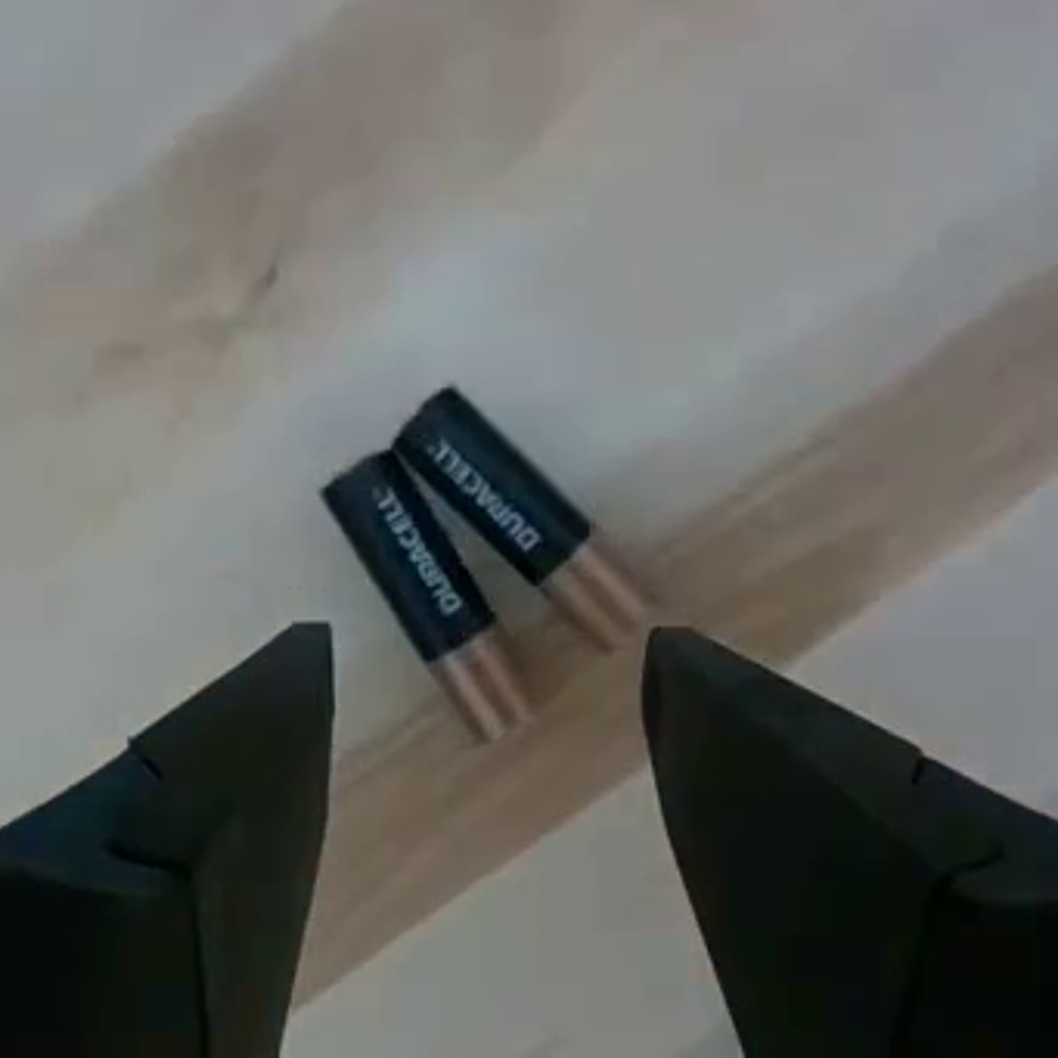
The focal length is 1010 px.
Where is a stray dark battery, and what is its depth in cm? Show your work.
Position in the image: (401, 544)
Edges: (354, 470), (514, 724)
Size in the image = √((514 - 354)² + (724 - 470)²) = 300 px
Physical size ≈ 4.8 cm
Depth = focal length · physical size / size in the image = 1010 · 4.8 / 300 = 16.2 cm
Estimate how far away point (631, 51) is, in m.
0.167
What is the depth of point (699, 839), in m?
0.091
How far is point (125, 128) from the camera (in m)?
0.173
